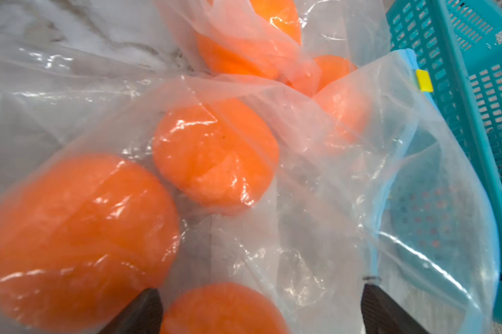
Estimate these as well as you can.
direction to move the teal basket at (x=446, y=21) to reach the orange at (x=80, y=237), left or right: left
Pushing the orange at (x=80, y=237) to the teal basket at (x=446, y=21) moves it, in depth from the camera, farther
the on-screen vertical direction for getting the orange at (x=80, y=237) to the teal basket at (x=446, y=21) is up
